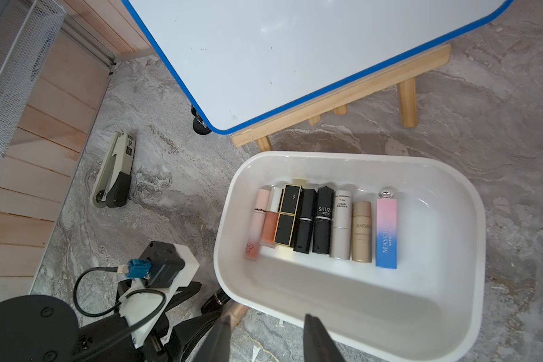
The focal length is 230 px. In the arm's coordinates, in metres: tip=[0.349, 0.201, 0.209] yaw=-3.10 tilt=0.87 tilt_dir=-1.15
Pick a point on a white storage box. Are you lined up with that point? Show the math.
White storage box: at (406, 312)
Where the gripper would land if it went straight down: (342, 301)
Offset right in the picture ≈ 0.063 m
Offset up in the picture ≈ -0.007 m
Picture right, in the arm's axes = (cos(yaw), sin(yaw)) = (cos(-3.10), sin(-3.10)) = (-0.999, -0.042)
Picture up, in the arm's axes = (-sin(yaw), cos(yaw)) = (0.042, -0.999)
Move = offset right × picture right + offset up × picture up = 0.063 × (-0.999, -0.042) + (-0.007) × (0.042, -0.999) = (-0.063, 0.004) m
Goal = tip + move = (0.349, 0.201) + (-0.063, 0.004) = (0.286, 0.205) m
Length of the move = √((-0.063)² + 0.004²) = 0.063 m
Lined up (within 0.02 m)? 0.063 ≥ 0.02, so no
